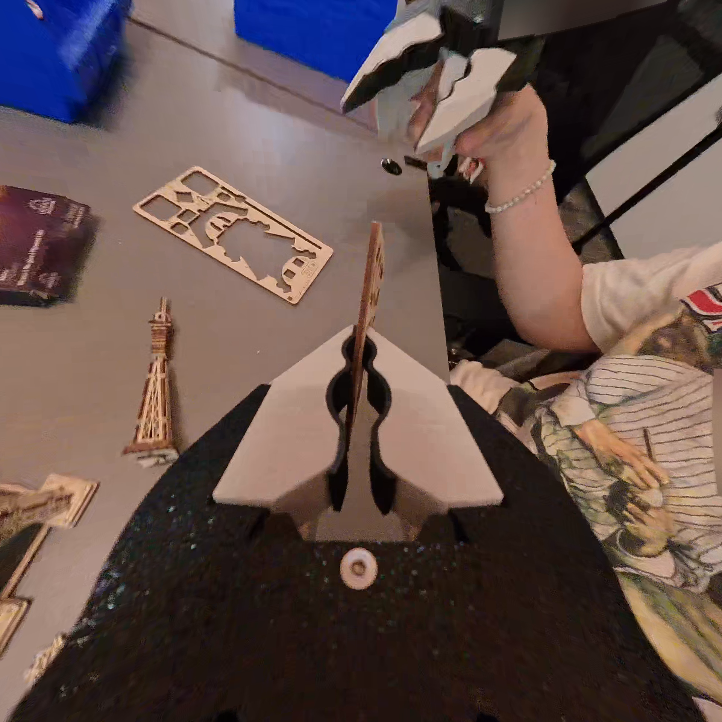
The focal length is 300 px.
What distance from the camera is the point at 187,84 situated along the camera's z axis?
1.206 feet

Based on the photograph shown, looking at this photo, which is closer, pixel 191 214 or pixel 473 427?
pixel 473 427

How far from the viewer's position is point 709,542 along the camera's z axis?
214 millimetres

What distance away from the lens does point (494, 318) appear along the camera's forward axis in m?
0.440

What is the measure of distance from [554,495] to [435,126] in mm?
205

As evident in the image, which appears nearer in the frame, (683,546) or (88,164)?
(683,546)

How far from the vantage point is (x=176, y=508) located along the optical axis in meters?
0.062

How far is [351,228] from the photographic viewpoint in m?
0.366

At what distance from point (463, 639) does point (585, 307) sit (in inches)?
16.87

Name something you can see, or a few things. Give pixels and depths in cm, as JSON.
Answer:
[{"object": "table", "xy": [242, 129], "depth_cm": 36.9}]

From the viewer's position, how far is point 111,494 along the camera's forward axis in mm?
190

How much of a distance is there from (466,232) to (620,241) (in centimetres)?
104.8

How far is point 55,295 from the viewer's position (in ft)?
0.693

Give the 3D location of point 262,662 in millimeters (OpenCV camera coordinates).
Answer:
(-13, 40, 41)

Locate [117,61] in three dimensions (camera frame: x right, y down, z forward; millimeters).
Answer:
(-274, -338, 342)

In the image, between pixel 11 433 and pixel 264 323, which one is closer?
pixel 11 433

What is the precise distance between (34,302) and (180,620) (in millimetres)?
272

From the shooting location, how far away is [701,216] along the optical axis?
1.445 m
